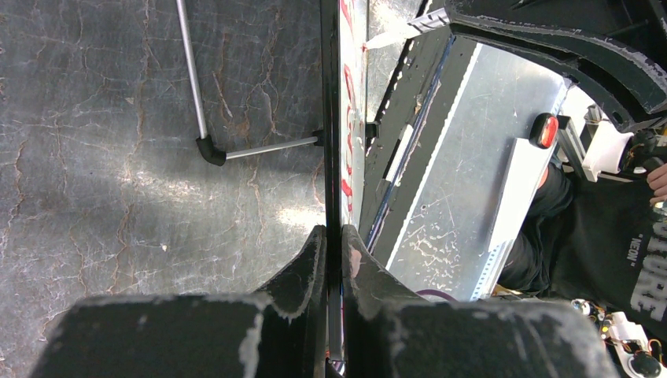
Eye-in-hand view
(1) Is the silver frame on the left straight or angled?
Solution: It is angled, with two silver sections meeting at a corner.
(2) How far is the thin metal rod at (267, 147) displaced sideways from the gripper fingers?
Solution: Left by 0.055m.
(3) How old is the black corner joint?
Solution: I can't tell its age from the photo.
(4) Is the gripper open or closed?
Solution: Closed, or nearly so
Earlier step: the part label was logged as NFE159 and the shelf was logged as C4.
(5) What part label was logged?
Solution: The part label was logged as NFE159.
